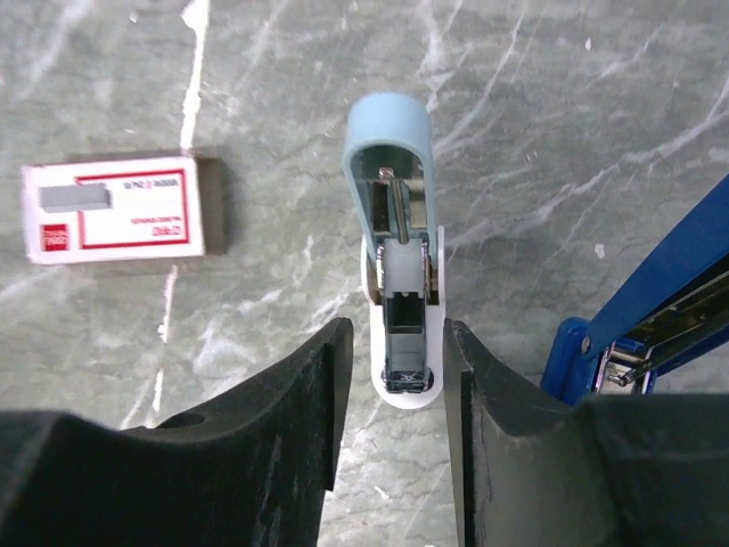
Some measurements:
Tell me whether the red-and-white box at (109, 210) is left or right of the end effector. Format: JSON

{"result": "left"}

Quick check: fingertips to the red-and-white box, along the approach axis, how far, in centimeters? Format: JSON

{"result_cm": 5}

